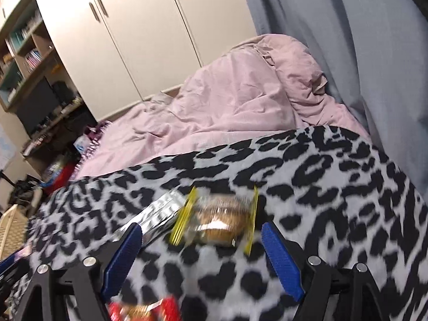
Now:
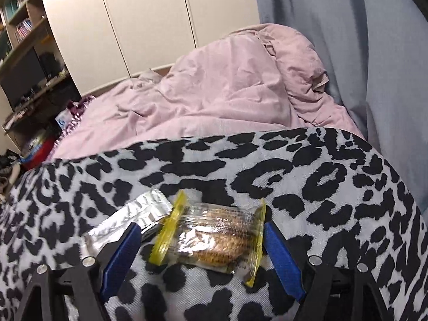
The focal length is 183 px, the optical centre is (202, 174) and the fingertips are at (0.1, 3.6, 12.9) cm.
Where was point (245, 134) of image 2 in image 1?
[244, 141]
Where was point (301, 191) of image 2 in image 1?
[291, 180]
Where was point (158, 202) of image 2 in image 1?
[176, 200]
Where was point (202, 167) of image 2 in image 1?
[210, 171]
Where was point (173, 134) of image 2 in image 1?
[187, 149]
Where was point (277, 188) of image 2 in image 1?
[270, 180]
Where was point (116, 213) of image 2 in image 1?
[141, 212]
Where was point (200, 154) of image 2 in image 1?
[208, 161]
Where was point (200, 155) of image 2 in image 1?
[207, 162]
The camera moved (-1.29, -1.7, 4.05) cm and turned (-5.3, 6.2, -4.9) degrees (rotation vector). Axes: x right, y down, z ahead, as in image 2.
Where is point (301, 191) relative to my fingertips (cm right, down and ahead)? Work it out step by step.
Match in image 1: (291, 180)
Lens distortion: too large to triangulate
Depth ≈ 13.6 cm
Right of the camera ≈ 8.3 cm
Down from the camera ≈ 1.4 cm
Offset = (right, down, depth) - fingertips = (8.3, 1.4, 13.6) - (0.1, 3.6, 12.9) = (8.2, -2.2, 0.7) cm
Between the fingers? no
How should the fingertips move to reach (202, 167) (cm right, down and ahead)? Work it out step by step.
Match in image 1: (210, 171)
Lens distortion: small
Without the rotation = (210, 171) rotated by (5.3, -6.2, 4.9) degrees = (191, 154)
Shift in y = 154 - 167 = -13 px
Pixels from centre = 154 - 174 = -20 px
Depth = (focal length · move down - pixels from centre · move ahead) / shift = (183 · (-1.7) - (-20) · 4.05) / (-13) = (-311.1 - (-81)) / (-13) = -230.1 / (-13) = 17.7 cm
Right of the camera = (x - centre x) · depth / focal length = (202 - 202) · 17.7 / 183 = 0.0 cm
Down from the camera = (y - centre y) · depth / focal length = (167 - 174) · 17.7 / 183 = -0.7 cm
Offset = (right, down, depth) - fingertips = (0.0, -0.7, 17.7) - (0.1, 3.6, 12.9) = (-0.1, -4.3, 4.8) cm
Between the fingers? no
